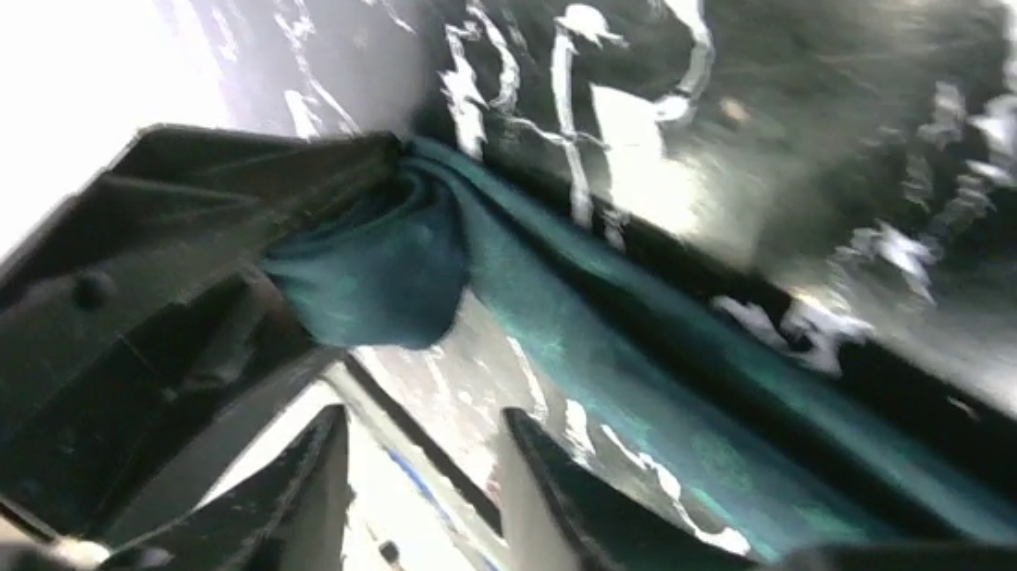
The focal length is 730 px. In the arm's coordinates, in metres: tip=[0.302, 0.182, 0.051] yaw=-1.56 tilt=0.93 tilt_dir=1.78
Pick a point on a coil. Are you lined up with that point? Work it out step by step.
Coil: pixel (374, 276)
Spot straight below the gripper: (556, 321)
Offset right in the picture ~ -0.039 m
Offset up in the picture ~ -0.007 m, after correcting for the viewing angle (in raw pixels, the point is above the landing spot)
Picture right, in the arm's axes = (cos(yaw), sin(yaw)) = (cos(-1.56), sin(-1.56)) = (0.011, -1.000)
Picture up, in the arm's axes = (-sin(yaw), cos(yaw)) = (1.000, 0.011)
Move = offset right * picture right + offset up * picture up = -0.039 * (0.011, -1.000) + (-0.007) * (1.000, 0.011) = (-0.007, 0.039) m
New position = tip + move = (0.302, 0.182) + (-0.007, 0.039) = (0.295, 0.221) m
Distance to move = sqrt((-0.007)**2 + 0.039**2) = 0.040 m
Lined up (within 0.02 m)? 0.040 >= 0.02, so no
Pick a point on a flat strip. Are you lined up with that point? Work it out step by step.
Flat strip: pixel (703, 427)
Spot straight below the gripper: (556, 321)
Offset right in the picture ~ 0.038 m
Offset up in the picture ~ 0.011 m, after correcting for the viewing angle (in raw pixels, the point is below the landing spot)
Picture right, in the arm's axes = (cos(yaw), sin(yaw)) = (cos(-1.56), sin(-1.56)) = (0.011, -1.000)
Picture up, in the arm's axes = (-sin(yaw), cos(yaw)) = (1.000, 0.011)
Move = offset right * picture right + offset up * picture up = 0.038 * (0.011, -1.000) + 0.011 * (1.000, 0.011) = (0.011, -0.038) m
New position = tip + move = (0.302, 0.182) + (0.011, -0.038) = (0.313, 0.144) m
Distance to move = sqrt(0.011**2 + (-0.038)**2) = 0.040 m
Lined up (within 0.02 m)? 0.040 >= 0.02, so no
